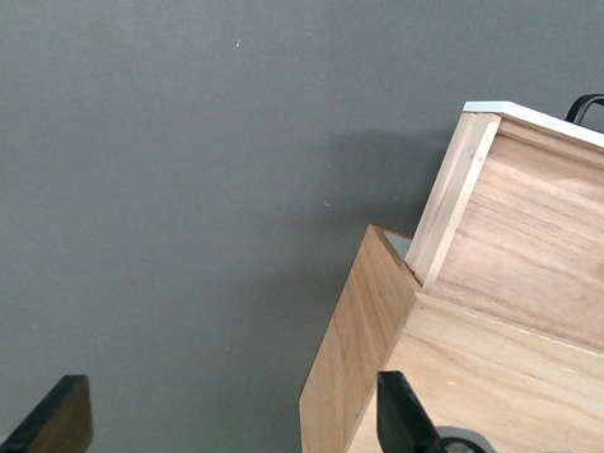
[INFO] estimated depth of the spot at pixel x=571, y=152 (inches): 16.7
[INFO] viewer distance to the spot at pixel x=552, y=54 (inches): 21.4
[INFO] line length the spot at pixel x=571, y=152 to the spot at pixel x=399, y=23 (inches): 8.7
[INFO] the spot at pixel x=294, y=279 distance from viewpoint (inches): 23.9
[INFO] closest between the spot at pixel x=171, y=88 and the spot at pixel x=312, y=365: spot at pixel x=171, y=88
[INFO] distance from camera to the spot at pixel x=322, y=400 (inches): 21.7
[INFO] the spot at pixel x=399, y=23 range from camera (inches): 20.8
